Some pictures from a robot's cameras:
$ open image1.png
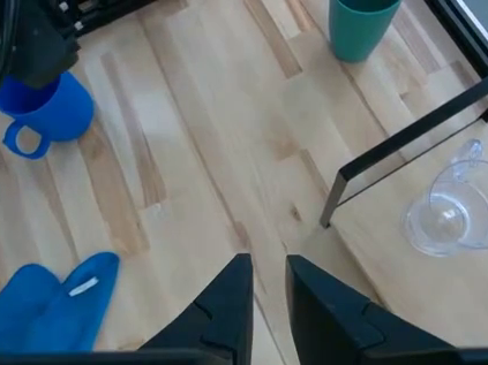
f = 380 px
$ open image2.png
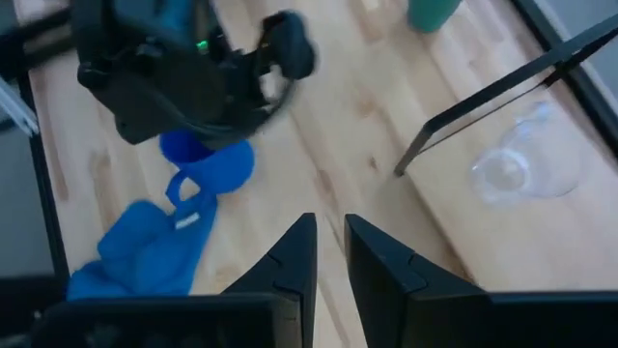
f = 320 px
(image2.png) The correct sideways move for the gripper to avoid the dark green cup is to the left.
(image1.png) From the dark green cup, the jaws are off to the left as seen in the photo.
